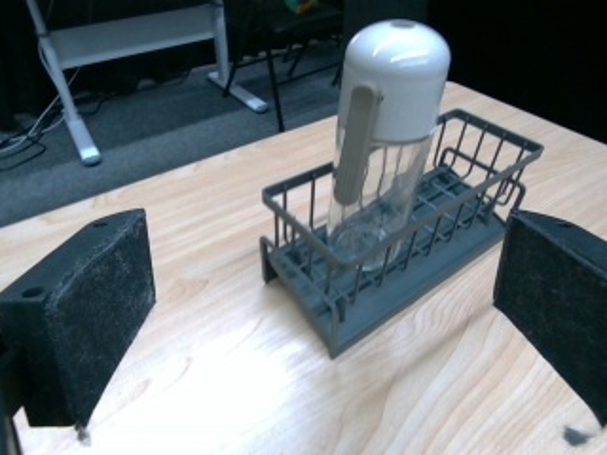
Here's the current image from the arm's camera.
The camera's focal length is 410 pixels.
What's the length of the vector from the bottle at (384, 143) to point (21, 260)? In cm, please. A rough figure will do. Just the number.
35

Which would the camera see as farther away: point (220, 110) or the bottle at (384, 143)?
point (220, 110)

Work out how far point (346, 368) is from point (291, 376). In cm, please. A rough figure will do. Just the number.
4

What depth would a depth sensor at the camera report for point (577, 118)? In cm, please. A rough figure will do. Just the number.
109

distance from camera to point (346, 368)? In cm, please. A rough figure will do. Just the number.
30

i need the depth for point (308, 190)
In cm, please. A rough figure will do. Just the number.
47

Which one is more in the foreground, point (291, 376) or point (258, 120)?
point (291, 376)

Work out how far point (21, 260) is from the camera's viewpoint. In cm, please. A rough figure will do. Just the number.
38

